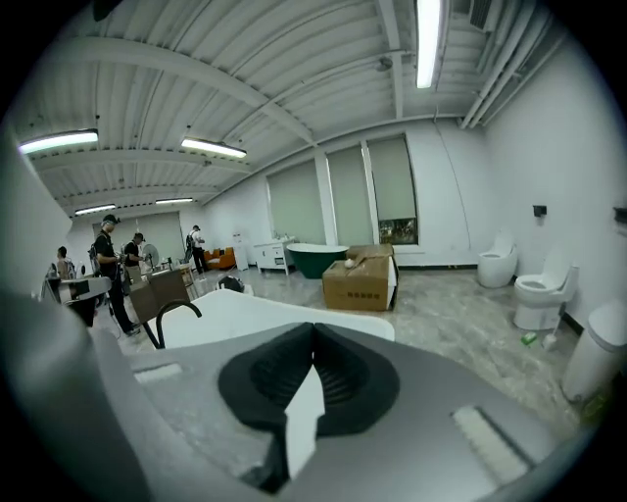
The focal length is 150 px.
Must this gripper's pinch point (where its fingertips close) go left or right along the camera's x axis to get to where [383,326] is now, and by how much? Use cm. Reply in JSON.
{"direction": "right", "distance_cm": 31.8}

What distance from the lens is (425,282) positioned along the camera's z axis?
1952mm

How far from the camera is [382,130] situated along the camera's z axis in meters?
2.279

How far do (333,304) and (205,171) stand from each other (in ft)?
14.227

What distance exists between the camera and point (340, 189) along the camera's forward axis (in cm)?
303.8

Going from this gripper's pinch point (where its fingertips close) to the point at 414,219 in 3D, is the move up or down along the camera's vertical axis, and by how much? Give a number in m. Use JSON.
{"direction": "up", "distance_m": 0.624}

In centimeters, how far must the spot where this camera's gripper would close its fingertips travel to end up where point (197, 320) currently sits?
144.1

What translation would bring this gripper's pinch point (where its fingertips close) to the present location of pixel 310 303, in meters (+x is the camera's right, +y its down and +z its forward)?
(-0.066, 0.701, 1.882)

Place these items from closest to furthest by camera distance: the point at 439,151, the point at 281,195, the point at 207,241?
the point at 439,151 < the point at 281,195 < the point at 207,241

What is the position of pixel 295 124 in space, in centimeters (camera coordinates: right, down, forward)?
(-34.6, -217.3, 211.2)

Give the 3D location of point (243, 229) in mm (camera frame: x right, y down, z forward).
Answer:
(-2269, -609, 4392)

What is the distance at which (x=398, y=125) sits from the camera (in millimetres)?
2115

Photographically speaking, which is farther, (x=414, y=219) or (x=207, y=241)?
(x=207, y=241)

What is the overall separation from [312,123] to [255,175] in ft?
7.462

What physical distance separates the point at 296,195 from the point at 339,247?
5.550 ft

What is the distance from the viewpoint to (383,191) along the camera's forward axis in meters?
2.642

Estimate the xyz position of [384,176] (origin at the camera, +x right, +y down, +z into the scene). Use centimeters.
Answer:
(134.7, -140.8, 257.0)

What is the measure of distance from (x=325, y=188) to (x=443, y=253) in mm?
2660

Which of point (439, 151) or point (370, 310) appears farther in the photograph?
point (439, 151)

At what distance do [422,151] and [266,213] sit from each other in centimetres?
379.7

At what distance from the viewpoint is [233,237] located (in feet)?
13.739

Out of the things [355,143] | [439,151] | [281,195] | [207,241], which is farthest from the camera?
[207,241]

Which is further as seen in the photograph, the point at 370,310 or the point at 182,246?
the point at 182,246

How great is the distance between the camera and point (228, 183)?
13.594 feet

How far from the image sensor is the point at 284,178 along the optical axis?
355.4cm

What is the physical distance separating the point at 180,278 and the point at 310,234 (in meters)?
2.707

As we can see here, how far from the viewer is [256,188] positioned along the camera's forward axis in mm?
3872
